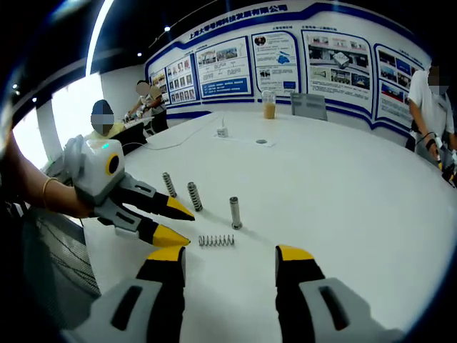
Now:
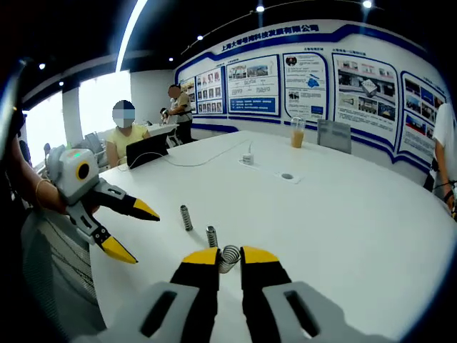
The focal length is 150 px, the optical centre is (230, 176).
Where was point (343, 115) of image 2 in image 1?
[316, 87]
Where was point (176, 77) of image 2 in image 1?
[146, 71]
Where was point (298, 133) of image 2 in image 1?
[269, 105]
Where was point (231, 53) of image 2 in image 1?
[199, 40]
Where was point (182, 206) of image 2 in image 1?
[164, 174]
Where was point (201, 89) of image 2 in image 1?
[172, 79]
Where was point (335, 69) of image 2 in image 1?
[305, 45]
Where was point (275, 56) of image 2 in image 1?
[243, 37]
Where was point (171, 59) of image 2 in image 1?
[139, 54]
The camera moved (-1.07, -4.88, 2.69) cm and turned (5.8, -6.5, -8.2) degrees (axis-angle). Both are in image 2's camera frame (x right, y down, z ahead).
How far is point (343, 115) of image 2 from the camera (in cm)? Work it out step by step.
Same point in image 1: (316, 87)
Lens distortion: too large to triangulate
Depth by eye: about 140.8 cm
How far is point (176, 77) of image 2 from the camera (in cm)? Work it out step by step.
Same point in image 1: (146, 71)
Lens distortion: too large to triangulate
Depth by eye: about 374.3 cm
